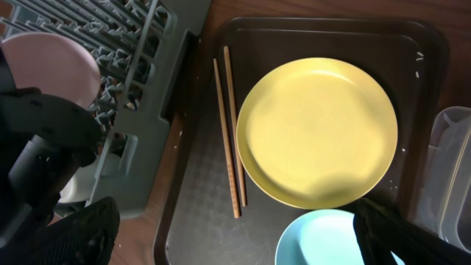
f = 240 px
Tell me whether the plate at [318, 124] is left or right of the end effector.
right
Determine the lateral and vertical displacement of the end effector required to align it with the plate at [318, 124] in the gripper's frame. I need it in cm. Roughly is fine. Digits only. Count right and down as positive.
(11, 5)
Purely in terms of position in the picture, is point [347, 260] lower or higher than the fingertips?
lower
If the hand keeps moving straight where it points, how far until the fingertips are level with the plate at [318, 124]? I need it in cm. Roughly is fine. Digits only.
21
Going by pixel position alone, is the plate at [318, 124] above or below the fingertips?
above
